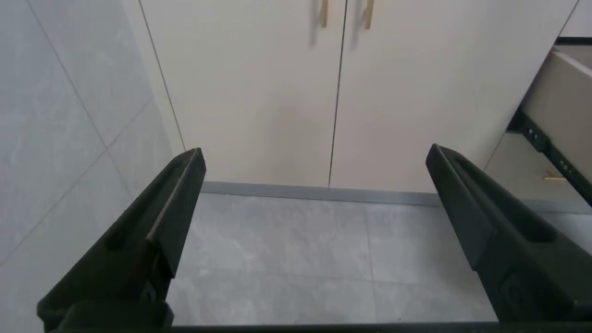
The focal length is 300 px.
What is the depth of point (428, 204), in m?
0.985
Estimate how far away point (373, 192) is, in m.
0.966
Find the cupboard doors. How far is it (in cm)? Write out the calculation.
Position in the image: (277, 83)
Opposite edges: (168, 93), (337, 93)
Size in the image = 337 - 168 = 169 px
Real size ~ 39.1 cm
Depth = focal length * real size / size in the image = 300 * 39.1 / 169 = 69.4 cm
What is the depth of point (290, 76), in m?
0.660
